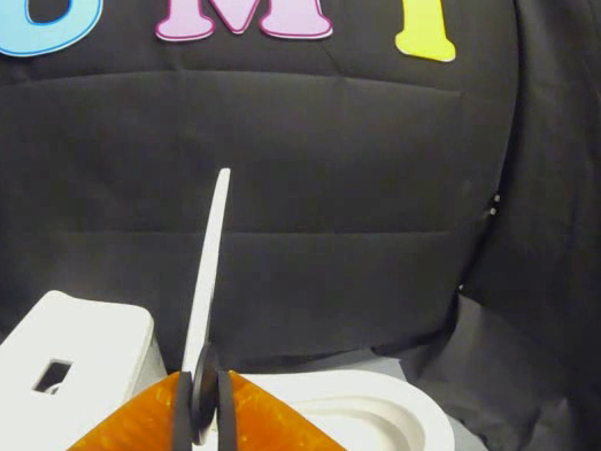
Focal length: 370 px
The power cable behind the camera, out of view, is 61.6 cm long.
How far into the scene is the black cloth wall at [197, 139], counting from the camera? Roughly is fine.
About 80 cm.

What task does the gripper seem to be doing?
It seems to be gripping or moving a thin white upright piece, perhaps a lid.

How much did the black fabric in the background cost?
The photo can't show what the fabric cost.

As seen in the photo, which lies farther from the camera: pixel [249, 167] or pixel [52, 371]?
Pixel [249, 167].

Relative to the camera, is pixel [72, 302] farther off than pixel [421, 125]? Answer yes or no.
No.

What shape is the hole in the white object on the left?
Roughly rectangular

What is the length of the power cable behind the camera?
The power cable is 61.6 cm long.

